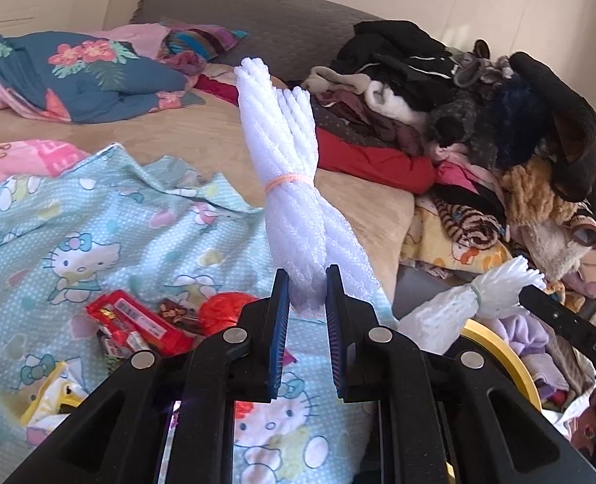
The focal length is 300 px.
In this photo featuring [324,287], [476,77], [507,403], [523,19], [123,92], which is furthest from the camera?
[523,19]

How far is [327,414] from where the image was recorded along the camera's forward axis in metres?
0.263

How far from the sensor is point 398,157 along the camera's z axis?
848 millimetres

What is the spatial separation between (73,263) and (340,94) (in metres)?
0.828

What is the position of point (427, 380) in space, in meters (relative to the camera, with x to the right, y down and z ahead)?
(0.030, 0.034, 0.061)

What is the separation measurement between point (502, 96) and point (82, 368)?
3.643ft

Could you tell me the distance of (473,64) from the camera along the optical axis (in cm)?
75.4

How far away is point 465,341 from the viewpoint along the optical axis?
1.292 feet

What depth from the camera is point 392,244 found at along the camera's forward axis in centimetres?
60.5

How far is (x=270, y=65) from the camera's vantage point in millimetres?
1339

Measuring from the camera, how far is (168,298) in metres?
0.306

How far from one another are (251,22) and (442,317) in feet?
5.586

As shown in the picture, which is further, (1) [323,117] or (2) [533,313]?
(1) [323,117]

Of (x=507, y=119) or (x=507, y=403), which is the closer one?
(x=507, y=403)

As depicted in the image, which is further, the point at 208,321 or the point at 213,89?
the point at 213,89

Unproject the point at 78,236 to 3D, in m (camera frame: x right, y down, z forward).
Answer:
(-0.269, 0.001, 0.295)

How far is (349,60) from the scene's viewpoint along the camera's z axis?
93.5 centimetres

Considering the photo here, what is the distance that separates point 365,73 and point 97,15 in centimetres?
267.4

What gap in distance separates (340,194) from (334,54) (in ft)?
3.161

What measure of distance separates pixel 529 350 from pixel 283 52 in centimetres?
160.8

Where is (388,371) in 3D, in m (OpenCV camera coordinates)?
(0.022, 0.033, 0.067)

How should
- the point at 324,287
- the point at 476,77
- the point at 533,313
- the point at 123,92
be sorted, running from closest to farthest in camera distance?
the point at 324,287 < the point at 533,313 < the point at 123,92 < the point at 476,77

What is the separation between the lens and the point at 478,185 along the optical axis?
812 mm
